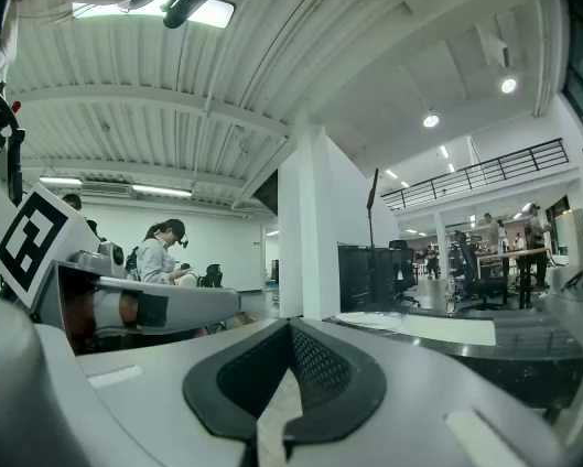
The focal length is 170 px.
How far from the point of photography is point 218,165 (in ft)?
9.00

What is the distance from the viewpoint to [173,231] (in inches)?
43.79

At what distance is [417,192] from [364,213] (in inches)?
159.57

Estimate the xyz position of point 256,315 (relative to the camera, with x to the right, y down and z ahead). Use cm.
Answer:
(-60.6, 141.4, 265.3)

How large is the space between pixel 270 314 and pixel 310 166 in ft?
7.96

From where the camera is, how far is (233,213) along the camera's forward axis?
4.20 m

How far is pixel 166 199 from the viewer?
11.638 feet

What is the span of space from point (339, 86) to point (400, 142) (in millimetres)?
5658

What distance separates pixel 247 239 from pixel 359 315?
13.457 ft

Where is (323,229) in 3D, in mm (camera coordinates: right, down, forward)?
(263, -32, 1356)

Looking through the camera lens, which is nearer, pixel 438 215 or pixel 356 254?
pixel 356 254

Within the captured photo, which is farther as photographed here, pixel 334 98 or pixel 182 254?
pixel 182 254

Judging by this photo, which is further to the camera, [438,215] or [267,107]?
[438,215]

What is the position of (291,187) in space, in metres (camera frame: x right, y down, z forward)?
(0.001, -0.638, 2.277)

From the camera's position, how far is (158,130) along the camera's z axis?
1.70 m

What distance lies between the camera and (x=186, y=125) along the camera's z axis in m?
1.75

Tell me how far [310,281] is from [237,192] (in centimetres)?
315.9

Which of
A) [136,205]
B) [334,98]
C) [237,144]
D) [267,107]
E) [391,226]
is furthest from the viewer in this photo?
[391,226]

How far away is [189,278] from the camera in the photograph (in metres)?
2.46

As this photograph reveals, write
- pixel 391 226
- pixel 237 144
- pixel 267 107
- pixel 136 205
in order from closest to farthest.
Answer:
pixel 267 107
pixel 237 144
pixel 136 205
pixel 391 226

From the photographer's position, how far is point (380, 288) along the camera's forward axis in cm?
207.3

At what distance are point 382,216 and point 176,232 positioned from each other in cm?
415.6

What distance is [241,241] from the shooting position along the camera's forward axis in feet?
14.48
